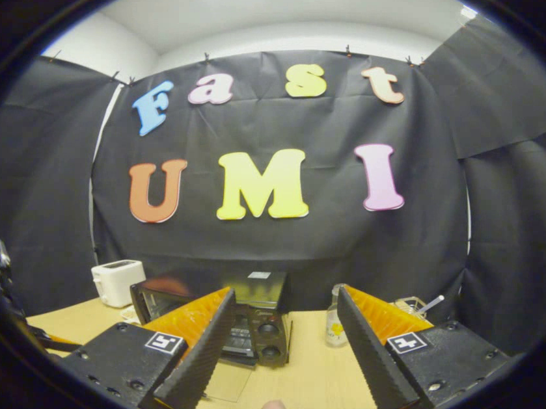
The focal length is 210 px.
farther item, the surface at [377, 343] vs the surface at [268, 54]: the surface at [268, 54]
Euclidean distance the surface at [196, 290] to the surface at [174, 84]: 108 cm
shallower of the surface at [331, 350] and the surface at [174, 84]: the surface at [331, 350]
the surface at [196, 290] z-depth: 37 cm
the surface at [437, 116] z distance from camera: 67 cm
the surface at [414, 282] distance from viewpoint: 64 cm
